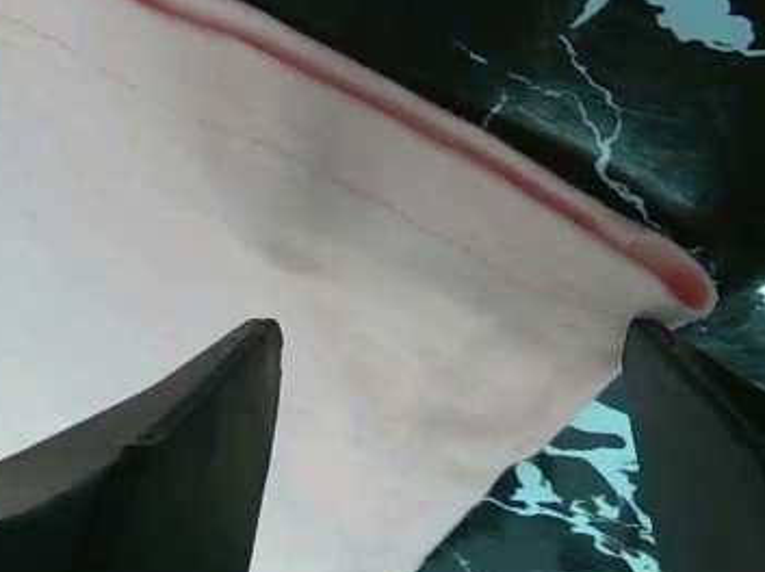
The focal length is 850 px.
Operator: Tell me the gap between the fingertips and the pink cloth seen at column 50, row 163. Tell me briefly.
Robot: Approximately 0.095 meters.
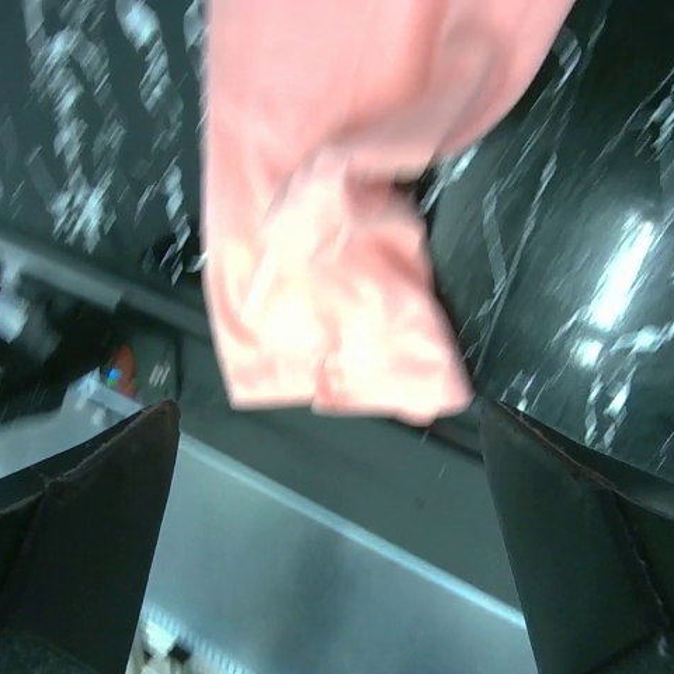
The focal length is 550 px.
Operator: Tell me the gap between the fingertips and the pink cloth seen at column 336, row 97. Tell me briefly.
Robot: Approximately 0.218 meters.
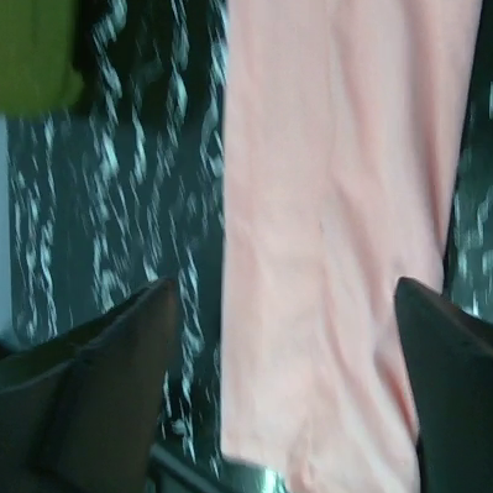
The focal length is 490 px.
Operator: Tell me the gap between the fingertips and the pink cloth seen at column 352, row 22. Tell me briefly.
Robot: Approximately 0.239 meters.
